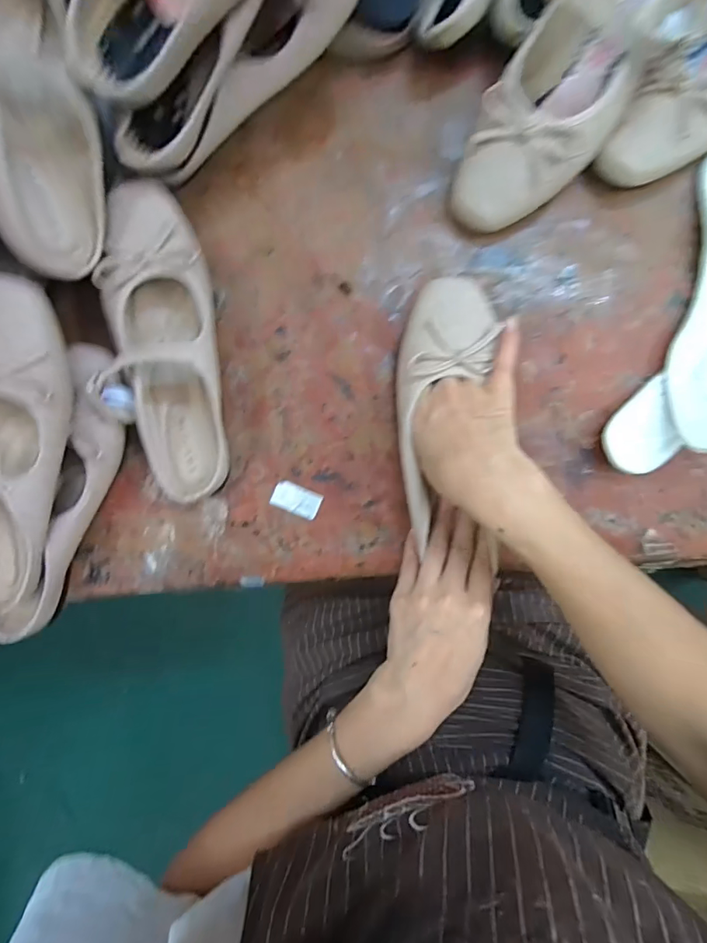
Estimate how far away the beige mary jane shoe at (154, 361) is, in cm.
36.4
